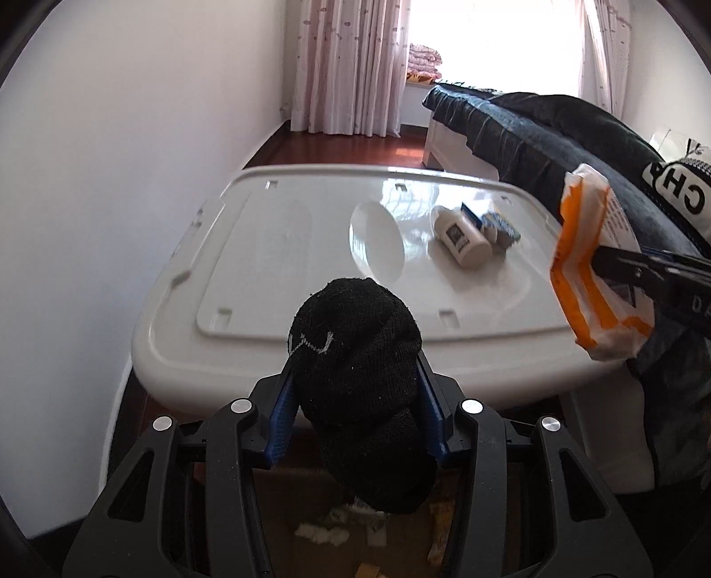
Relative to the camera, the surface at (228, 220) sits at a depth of 0.359 meters.
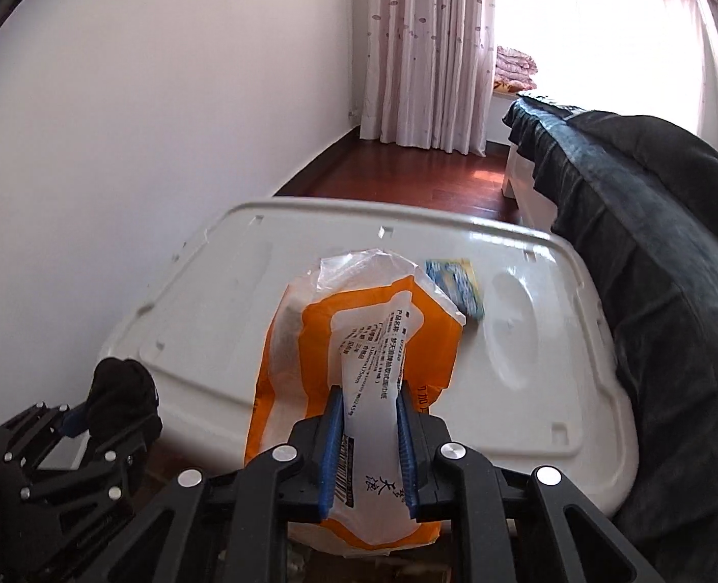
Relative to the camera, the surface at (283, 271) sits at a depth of 0.412 meters.
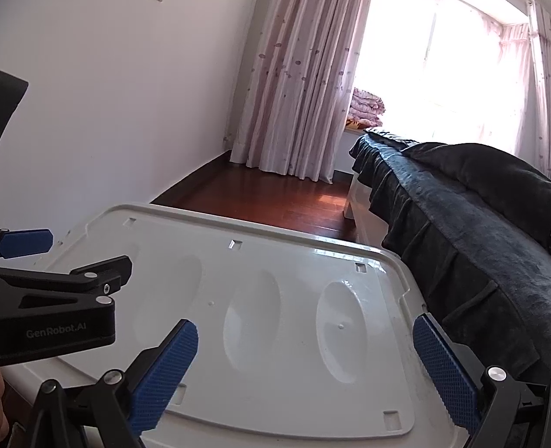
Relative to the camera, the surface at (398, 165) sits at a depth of 0.745 meters.
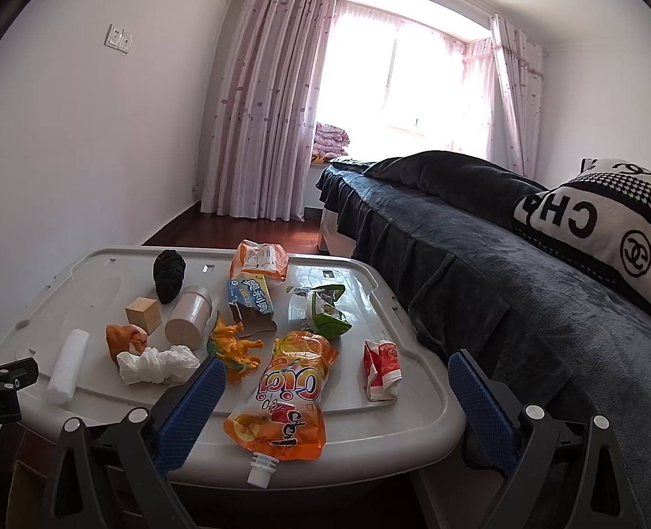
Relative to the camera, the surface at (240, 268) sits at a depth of 0.432 meters.
